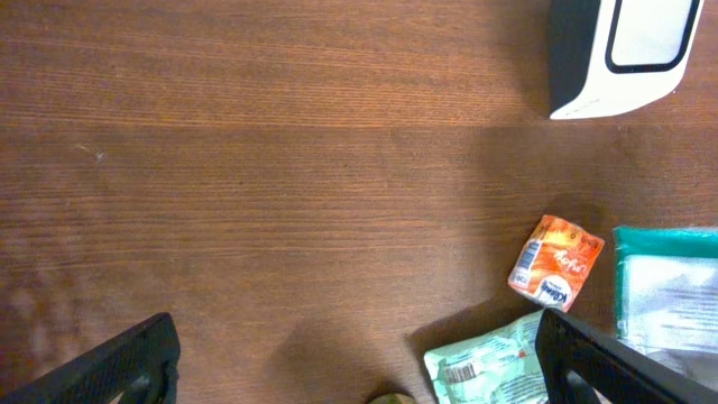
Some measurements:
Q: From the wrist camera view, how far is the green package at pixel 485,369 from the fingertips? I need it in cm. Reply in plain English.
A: Distance from the fingertips to the green package at pixel 485,369: 26.3 centimeters.
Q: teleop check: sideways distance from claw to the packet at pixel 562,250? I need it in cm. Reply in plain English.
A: The side offset from the fingertips to the packet at pixel 562,250 works out to 17.9 centimeters to the right.
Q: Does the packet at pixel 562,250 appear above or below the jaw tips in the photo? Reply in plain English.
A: The packet at pixel 562,250 appears above the jaw tips in the photo.
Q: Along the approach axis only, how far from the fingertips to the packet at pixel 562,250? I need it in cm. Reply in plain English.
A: Looking down the gripper's axis, the fingertips are behind the packet at pixel 562,250 by 20.0 centimeters.
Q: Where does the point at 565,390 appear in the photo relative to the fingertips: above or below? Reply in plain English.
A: In the photo, the point at 565,390 is below the fingertips.
